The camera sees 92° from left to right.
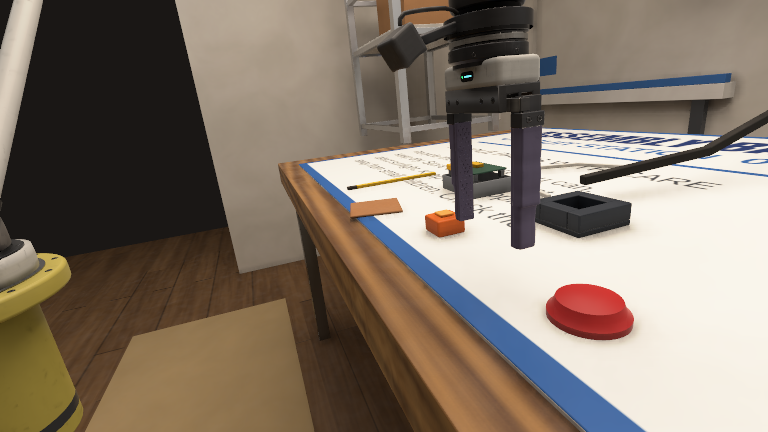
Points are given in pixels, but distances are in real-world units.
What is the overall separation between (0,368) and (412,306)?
14.67 inches

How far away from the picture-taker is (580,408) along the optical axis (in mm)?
233

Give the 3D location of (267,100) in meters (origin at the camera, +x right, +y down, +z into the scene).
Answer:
(-0.709, -0.703, 2.276)

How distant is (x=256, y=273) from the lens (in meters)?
2.461

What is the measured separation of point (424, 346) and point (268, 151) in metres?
2.233

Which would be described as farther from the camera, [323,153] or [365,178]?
[323,153]

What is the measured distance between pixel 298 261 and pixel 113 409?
132.5cm

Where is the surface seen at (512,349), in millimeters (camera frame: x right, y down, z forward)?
(100, 104, 292)

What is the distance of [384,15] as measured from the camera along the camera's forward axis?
201.8 centimetres

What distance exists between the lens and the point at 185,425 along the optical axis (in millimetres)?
1286

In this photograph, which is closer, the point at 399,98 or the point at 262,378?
the point at 262,378

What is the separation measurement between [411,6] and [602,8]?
1304 millimetres

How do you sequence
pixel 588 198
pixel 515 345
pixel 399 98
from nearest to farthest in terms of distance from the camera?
pixel 515 345, pixel 588 198, pixel 399 98

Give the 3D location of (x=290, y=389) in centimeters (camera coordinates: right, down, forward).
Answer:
(-35.0, 64.9, 140.1)

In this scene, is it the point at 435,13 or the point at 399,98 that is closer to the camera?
the point at 399,98

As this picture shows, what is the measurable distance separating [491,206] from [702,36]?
6.489 feet

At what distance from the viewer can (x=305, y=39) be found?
2.264m

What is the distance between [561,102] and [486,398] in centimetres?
276.0

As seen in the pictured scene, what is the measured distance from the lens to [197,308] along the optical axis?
6.844ft

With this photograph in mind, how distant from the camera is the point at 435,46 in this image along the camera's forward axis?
2205 millimetres

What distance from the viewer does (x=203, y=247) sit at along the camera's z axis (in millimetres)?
3065

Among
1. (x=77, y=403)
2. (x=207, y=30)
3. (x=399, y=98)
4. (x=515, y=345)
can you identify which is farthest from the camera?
(x=207, y=30)

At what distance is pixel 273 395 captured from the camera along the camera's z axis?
54.32 inches
